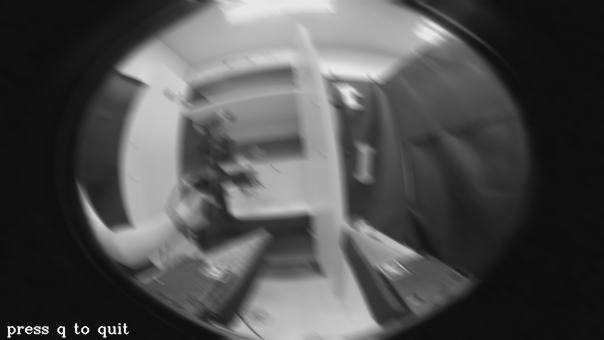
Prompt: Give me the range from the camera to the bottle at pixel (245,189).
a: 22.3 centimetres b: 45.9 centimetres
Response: b

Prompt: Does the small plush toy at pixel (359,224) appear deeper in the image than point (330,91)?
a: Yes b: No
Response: b

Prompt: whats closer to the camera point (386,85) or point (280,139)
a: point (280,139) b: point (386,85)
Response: a

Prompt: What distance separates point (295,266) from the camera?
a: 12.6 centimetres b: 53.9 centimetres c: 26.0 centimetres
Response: b

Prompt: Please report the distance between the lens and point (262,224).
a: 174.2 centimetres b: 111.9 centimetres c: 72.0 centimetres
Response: c

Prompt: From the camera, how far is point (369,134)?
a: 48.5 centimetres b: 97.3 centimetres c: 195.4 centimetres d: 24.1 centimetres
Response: b

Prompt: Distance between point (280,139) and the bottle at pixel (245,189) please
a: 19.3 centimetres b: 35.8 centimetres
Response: b

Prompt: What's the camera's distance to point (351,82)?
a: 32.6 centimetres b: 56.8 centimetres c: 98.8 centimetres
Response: c

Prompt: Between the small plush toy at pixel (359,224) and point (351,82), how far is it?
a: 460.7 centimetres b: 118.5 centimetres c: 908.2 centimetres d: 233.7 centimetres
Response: b

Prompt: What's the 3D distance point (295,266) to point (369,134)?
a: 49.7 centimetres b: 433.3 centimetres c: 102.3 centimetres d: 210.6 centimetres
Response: c

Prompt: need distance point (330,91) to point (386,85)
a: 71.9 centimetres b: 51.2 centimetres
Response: b

